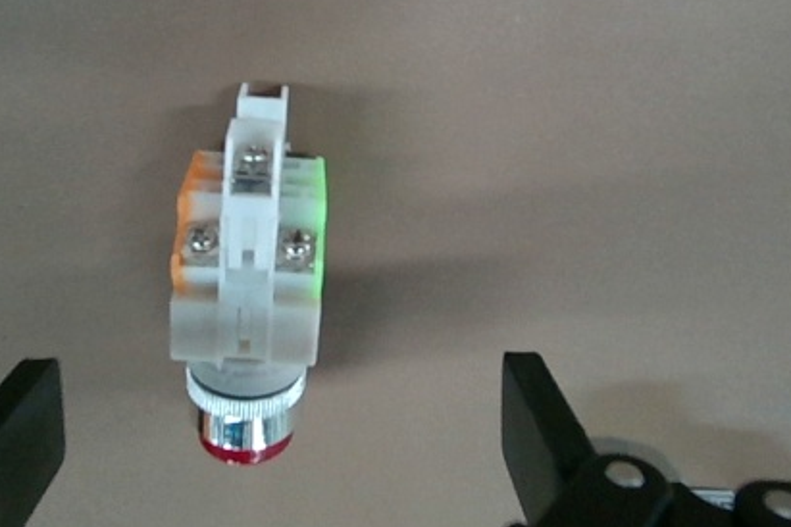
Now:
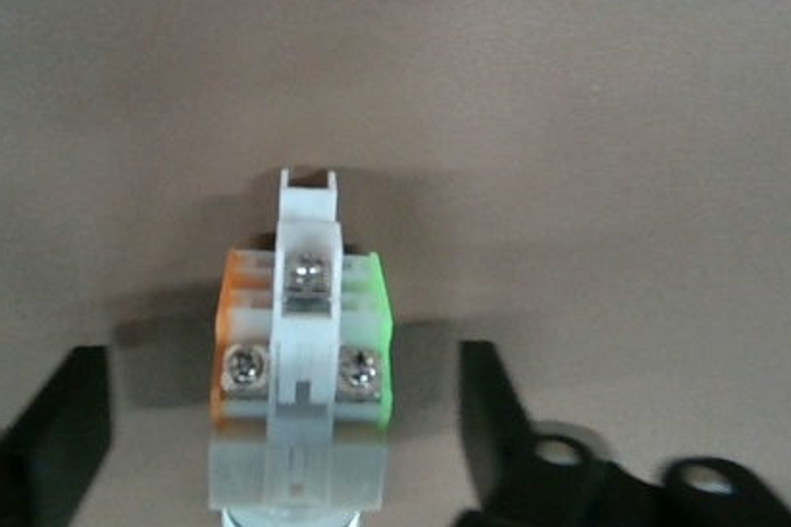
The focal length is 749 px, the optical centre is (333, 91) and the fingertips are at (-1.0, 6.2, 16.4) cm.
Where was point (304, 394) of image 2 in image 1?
[249, 261]
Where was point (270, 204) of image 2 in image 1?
[231, 113]
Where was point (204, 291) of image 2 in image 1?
[174, 188]
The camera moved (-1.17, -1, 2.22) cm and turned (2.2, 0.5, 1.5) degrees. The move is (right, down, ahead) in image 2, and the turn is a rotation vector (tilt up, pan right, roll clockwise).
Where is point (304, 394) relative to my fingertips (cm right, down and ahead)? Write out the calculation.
Match in image 1: (249, 261)
Lens distortion: small
With the camera's turn undone = (249, 261) rotated by (-2.2, -0.5, -1.5) degrees = (246, 294)
Disparity in y = 294 - 394 = -100 px
Pixels from centre = 294 - 91 = 203 px
Depth = (focal length * move down - pixels from centre * move ahead) / disparity = (749 * (-1) - 203 * 2.22) / (-100) = (-749 - 450.66) / (-100) = -1199.66 / (-100) = 12.0 cm
Right of the camera = (x - centre x) * depth / focal length = (304 - 333) * 12.0 / 749 = -0.5 cm
Down from the camera = (y - centre y) * depth / focal length = (394 - 91) * 12.0 / 749 = 4.9 cm
From the fingertips = (right, down, depth) - fingertips = (-0.5, 4.9, 12.0) - (-1.0, 6.2, 16.4) = (0.5, -1.3, -4.4) cm
Between the fingers? maybe
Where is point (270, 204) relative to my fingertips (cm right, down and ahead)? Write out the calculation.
Match in image 1: (231, 113)
Lens distortion: small
With the camera's turn undone = (231, 113) rotated by (-2.2, -0.5, -1.5) degrees = (225, 145)
Disparity in y = 145 - 204 = -59 px
Pixels from centre = 145 - 91 = 54 px
Depth = (focal length * move down - pixels from centre * move ahead) / disparity = (749 * (-1) - 54 * 2.22) / (-59) = (-749 - 119.88) / (-59) = -868.88 / (-59) = 14.7 cm
Right of the camera = (x - centre x) * depth / focal length = (270 - 333) * 14.7 / 749 = -1.2 cm
Down from the camera = (y - centre y) * depth / focal length = (204 - 91) * 14.7 / 749 = 2.2 cm
From the fingertips = (right, down, depth) - fingertips = (-1.2, 2.2, 14.7) - (-1.0, 6.2, 16.4) = (-0.2, -4.0, -1.7) cm
Between the fingers? no
